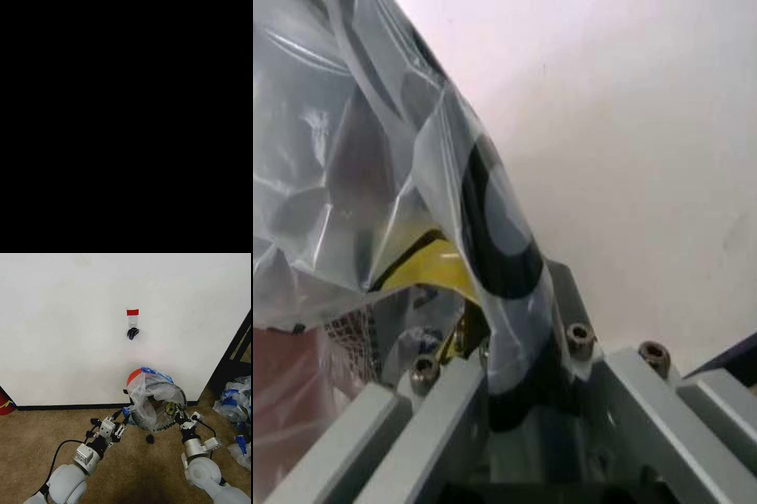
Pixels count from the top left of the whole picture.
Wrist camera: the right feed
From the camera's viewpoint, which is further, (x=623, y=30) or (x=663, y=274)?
(x=663, y=274)

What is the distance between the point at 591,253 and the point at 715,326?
167mm

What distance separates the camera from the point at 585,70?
335 millimetres

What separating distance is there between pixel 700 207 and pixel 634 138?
0.10 m

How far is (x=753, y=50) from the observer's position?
333 millimetres

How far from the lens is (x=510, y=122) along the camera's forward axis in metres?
0.35

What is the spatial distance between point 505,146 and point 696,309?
0.873 ft

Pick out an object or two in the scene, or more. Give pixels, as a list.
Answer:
- garbage bag (352, 189)

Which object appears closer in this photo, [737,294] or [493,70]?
[493,70]

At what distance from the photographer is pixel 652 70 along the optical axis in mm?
336

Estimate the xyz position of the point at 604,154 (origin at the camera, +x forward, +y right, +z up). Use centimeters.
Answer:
(36.0, 10.1, 7.6)

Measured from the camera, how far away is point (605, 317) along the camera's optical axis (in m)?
0.42

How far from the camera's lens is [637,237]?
389 mm

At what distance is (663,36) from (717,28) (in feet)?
0.15

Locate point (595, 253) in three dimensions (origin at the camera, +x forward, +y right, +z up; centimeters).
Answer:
(39.4, 10.1, -0.1)

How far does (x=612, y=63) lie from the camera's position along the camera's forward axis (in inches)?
13.13

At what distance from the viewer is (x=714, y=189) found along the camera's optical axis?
373 millimetres
